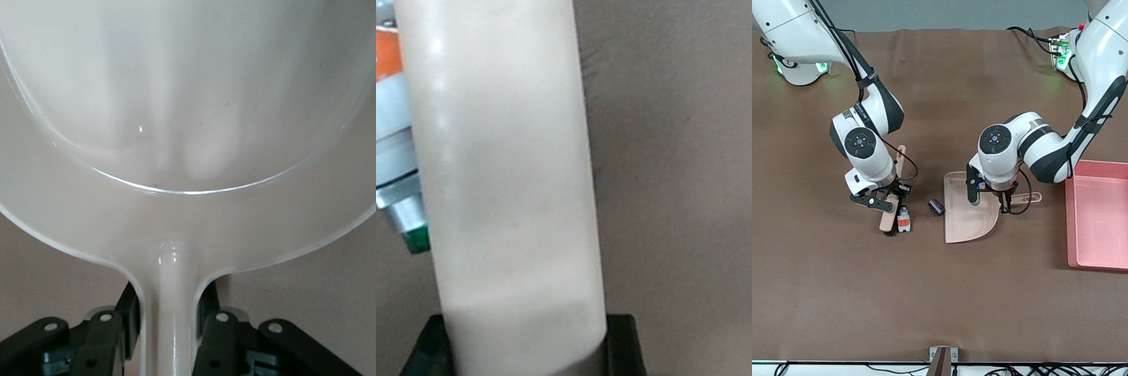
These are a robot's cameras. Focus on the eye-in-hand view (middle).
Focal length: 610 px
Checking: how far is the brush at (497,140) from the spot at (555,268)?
3.2cm
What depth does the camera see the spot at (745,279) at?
19.2cm
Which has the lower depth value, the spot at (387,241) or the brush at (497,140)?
The brush at (497,140)
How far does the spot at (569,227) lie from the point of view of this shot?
13.9cm
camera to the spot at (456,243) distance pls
13.8cm
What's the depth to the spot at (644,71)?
17.8cm
